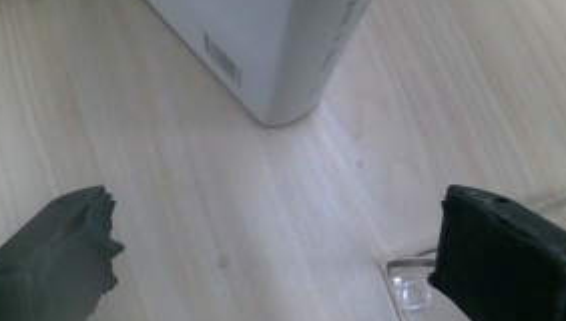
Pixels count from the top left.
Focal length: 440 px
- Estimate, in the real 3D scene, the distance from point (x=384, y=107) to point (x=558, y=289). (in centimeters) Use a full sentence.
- The actual distance between point (x=384, y=107) and point (x=558, y=289) is close to 18 centimeters.
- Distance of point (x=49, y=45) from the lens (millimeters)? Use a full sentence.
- From where the picture was taken, point (x=49, y=45) is about 226 millimeters away.
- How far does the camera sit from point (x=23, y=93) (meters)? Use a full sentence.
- Along the camera's viewing axis, point (x=23, y=93) is 0.22 meters out.
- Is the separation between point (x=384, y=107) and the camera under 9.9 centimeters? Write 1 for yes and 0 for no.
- 0
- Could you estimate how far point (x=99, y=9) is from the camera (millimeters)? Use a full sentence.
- Relative to the camera, point (x=99, y=9) sits at a depth of 236 millimeters.
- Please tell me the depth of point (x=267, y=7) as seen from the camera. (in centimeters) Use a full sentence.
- From the viewpoint of this photo, point (x=267, y=7) is 14 centimeters away.
